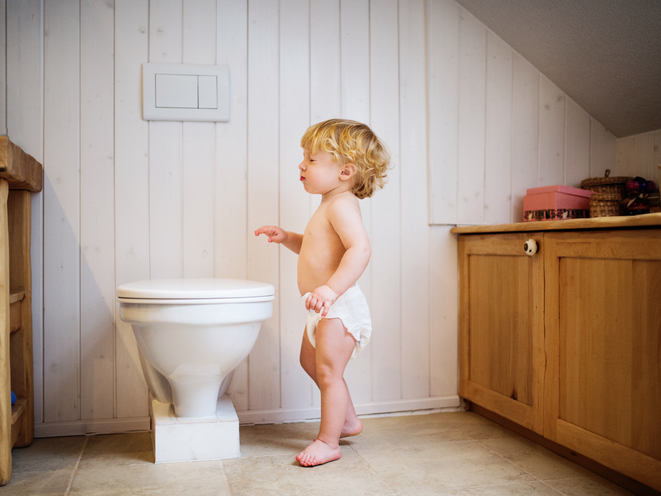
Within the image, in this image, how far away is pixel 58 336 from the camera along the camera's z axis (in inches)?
64.5

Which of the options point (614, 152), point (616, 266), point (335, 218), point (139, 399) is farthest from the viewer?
point (614, 152)

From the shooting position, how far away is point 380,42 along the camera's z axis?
1.83 meters

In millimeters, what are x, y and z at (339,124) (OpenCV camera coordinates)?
(24, -334, 1440)

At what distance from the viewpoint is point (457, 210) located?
1.88m

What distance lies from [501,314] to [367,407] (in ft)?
1.82

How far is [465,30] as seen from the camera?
1.89m

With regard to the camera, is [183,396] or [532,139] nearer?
[183,396]

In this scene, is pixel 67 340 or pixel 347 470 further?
pixel 67 340

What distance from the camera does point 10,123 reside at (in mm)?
1612

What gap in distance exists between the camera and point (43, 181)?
1625 millimetres

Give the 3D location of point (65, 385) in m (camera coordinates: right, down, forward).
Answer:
(-0.82, 0.42, 1.65)

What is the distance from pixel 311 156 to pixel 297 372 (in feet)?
2.42

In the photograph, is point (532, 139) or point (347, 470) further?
point (532, 139)

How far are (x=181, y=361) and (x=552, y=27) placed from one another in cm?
153

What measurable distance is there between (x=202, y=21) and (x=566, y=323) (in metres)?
1.41

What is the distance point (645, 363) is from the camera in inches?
44.2

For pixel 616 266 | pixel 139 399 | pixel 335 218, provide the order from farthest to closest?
pixel 139 399 → pixel 335 218 → pixel 616 266

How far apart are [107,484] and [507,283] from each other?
47.4 inches

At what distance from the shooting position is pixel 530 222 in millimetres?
1486

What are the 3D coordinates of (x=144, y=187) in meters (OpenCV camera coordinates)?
(-0.59, -0.19, 1.68)

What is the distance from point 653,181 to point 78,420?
204 cm

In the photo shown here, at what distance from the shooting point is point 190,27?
1.70 metres
